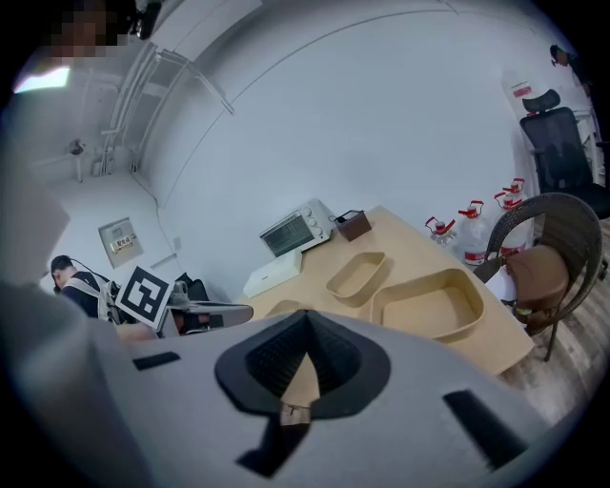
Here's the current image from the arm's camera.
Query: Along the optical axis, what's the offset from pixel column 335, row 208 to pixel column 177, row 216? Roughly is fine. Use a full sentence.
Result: From the viewpoint, pixel column 177, row 216 is farther than pixel column 335, row 208 by approximately 49 cm.
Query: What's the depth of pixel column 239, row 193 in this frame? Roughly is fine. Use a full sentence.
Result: The depth of pixel column 239, row 193 is 114 cm.
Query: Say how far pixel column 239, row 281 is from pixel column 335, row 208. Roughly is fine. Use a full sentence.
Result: The straight-line distance between pixel column 239, row 281 and pixel column 335, row 208 is 129 cm.
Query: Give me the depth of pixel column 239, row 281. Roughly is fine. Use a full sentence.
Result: Looking through the camera, pixel column 239, row 281 is about 152 cm away.
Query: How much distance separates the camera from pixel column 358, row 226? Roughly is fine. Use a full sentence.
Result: The depth at pixel column 358, row 226 is 65 cm.
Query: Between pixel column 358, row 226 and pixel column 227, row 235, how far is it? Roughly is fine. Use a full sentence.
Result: The actual distance between pixel column 227, row 235 and pixel column 358, row 226 is close to 124 cm.
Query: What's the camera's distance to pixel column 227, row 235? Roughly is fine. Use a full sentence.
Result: The range from the camera to pixel column 227, row 235 is 133 cm.
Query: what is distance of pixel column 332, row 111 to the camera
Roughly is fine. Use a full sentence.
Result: The estimated depth of pixel column 332, row 111 from the camera is 77 cm.
